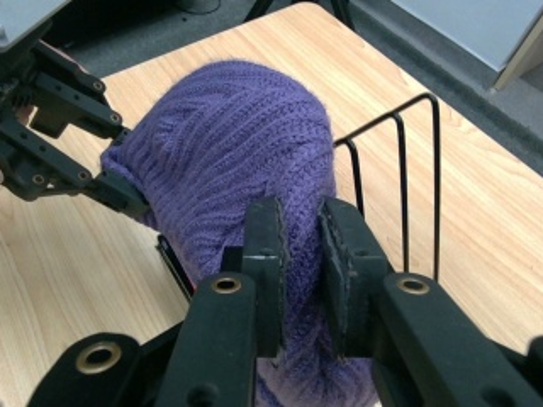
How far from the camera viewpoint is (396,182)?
0.381 m

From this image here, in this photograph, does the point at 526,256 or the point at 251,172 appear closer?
the point at 251,172

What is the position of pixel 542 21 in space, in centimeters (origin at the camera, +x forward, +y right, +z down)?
(108.8, 79.8, -53.9)

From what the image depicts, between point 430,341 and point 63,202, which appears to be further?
point 63,202

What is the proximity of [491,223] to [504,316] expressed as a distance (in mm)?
91

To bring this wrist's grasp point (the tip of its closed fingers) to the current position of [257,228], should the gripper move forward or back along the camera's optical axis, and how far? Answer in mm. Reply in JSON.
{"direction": "back", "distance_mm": 25}

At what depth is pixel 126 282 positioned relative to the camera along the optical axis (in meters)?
0.316

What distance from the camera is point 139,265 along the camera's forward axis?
325mm

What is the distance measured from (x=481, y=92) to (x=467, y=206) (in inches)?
44.40

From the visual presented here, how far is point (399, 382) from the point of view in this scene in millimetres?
66

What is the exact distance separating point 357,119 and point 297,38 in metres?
0.160

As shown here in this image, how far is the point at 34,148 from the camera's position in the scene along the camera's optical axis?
18.6 cm

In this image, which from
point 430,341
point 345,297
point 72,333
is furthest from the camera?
point 72,333

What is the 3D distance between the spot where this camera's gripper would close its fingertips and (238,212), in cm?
2.4

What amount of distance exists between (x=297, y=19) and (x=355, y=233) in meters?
0.508

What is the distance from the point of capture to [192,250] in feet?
0.473

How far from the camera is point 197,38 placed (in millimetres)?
1440

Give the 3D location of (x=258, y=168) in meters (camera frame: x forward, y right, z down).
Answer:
(0.122, -0.004, -0.012)

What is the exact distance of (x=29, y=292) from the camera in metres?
0.307

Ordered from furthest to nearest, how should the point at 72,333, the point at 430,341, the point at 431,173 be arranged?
the point at 431,173, the point at 72,333, the point at 430,341

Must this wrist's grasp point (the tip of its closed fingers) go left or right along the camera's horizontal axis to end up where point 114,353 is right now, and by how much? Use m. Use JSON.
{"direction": "left", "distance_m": 0.032}

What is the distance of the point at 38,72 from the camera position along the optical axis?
0.205 metres

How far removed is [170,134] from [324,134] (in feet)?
0.251

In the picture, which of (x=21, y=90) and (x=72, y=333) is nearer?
(x=21, y=90)

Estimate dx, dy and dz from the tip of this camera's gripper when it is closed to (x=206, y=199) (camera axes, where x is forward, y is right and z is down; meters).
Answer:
(0.032, -0.033, -0.008)

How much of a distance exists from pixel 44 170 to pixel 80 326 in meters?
0.160

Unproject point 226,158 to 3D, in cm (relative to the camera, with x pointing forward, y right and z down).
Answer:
(13.4, -1.6, -1.6)
